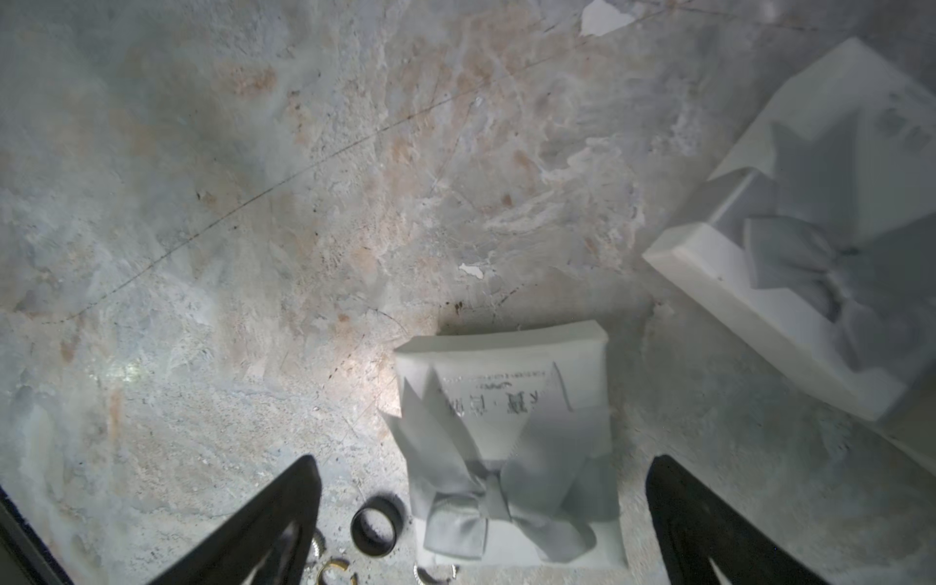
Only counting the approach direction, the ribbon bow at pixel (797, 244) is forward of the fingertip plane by 3 centimeters.
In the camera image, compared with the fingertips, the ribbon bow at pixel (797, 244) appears higher.
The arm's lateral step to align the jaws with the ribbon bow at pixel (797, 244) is 9 centimeters right.
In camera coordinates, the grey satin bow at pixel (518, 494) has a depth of 11 centimeters.
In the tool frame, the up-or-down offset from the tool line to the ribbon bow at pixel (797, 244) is 6 centimeters up.
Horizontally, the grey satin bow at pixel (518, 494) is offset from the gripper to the right.
